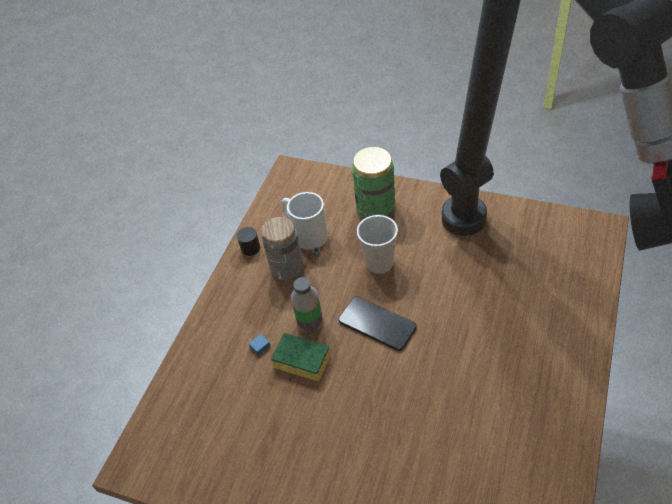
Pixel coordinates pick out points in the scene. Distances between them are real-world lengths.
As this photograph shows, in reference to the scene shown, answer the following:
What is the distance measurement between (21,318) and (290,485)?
141.3cm

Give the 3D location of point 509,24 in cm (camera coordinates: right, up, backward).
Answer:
(26.8, 35.1, -108.0)

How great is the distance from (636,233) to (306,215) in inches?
28.45

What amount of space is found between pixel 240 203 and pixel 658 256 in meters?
1.38

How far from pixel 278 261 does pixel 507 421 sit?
1.744 ft

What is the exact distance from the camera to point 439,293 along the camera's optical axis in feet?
4.59

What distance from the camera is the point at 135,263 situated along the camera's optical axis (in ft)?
7.67

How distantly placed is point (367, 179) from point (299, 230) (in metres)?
0.18

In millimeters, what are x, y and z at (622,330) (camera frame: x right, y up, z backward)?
(822, -225, -1999)

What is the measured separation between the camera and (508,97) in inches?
106.19

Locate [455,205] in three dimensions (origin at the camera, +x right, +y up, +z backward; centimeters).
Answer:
(24.9, 9.7, -145.6)

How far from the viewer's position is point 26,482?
1883 mm

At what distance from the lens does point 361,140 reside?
2620 mm

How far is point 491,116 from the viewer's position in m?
1.25

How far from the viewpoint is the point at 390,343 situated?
1.33 m

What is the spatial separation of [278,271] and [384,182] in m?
0.28

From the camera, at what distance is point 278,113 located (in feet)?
9.07

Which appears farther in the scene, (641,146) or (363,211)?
(363,211)

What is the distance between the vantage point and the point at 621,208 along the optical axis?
2289mm

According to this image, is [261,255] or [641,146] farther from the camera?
[261,255]
